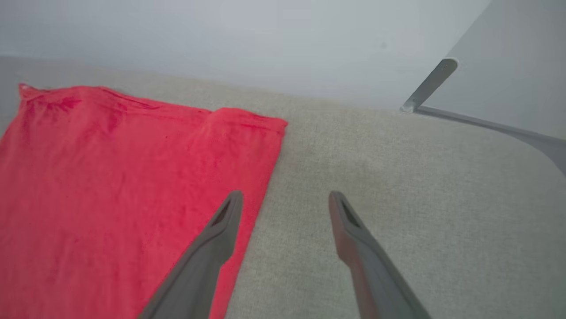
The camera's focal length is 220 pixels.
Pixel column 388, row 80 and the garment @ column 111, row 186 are 0.46 m apart.
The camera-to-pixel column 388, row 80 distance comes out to 0.41 m.
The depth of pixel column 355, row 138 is 0.27 m.
